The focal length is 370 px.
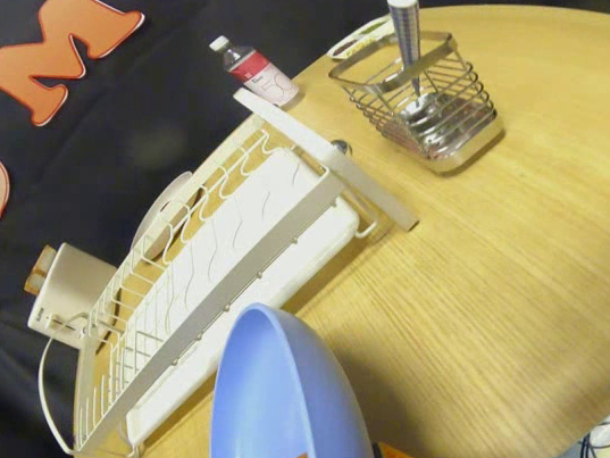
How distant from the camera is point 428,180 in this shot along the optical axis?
0.256 m

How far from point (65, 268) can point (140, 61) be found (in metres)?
0.490

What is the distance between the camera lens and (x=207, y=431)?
270 millimetres

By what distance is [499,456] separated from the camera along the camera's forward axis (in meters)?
0.112

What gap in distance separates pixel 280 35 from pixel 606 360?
0.821 m

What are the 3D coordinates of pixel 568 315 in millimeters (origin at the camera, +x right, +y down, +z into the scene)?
(117, 39, 131)

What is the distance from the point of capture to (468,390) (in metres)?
0.144

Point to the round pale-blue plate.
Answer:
(277, 409)

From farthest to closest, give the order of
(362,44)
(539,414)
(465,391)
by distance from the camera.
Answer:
1. (362,44)
2. (465,391)
3. (539,414)

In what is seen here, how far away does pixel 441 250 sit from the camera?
20.9 centimetres

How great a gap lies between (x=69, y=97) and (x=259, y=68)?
17.95 inches

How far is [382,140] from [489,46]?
0.200m

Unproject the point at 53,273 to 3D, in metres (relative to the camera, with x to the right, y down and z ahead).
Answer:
(-0.433, 0.060, 0.531)

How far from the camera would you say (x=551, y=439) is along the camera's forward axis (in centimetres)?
10.2

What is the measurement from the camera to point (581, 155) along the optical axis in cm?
17.5

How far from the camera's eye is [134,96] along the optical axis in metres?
0.689

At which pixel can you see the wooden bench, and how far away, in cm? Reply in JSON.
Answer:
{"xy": [550, 261], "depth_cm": 15.3}

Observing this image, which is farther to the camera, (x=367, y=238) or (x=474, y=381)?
(x=367, y=238)

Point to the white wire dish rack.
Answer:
(209,261)

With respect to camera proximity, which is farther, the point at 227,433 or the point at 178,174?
the point at 178,174
